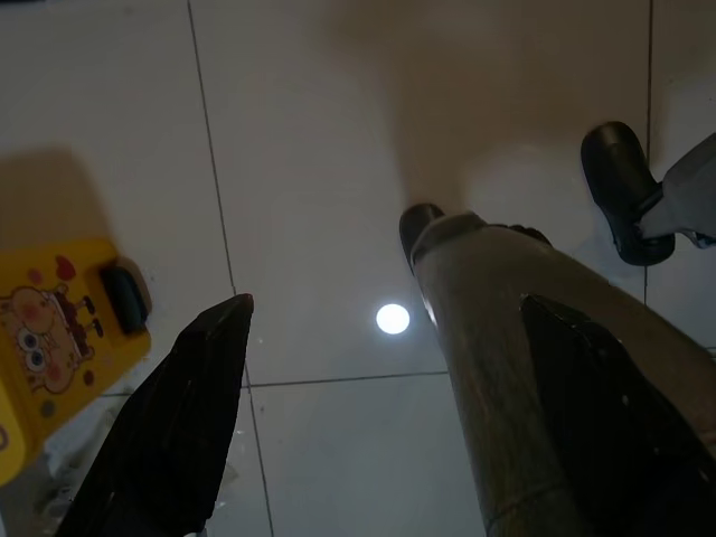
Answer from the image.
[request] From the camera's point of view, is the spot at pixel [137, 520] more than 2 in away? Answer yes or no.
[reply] Yes.
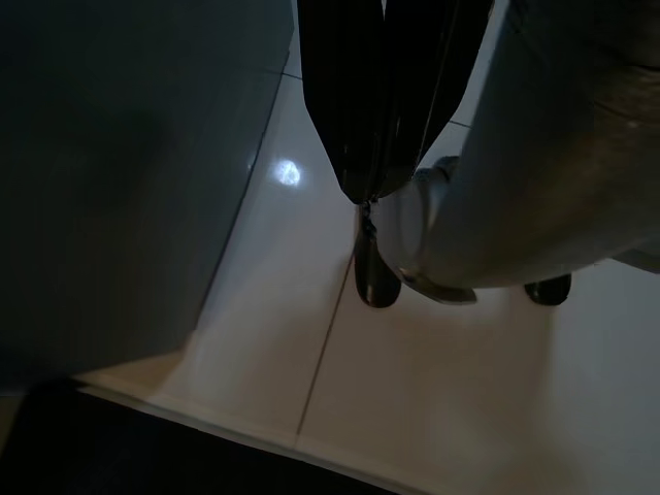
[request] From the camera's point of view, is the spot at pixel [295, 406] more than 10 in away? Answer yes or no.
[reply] Yes.
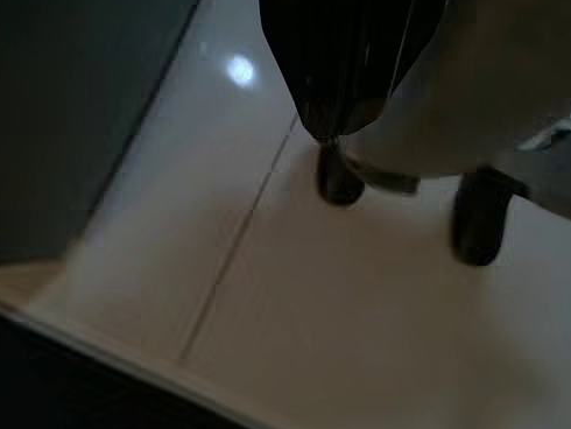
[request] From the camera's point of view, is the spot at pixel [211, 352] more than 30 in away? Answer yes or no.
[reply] No.
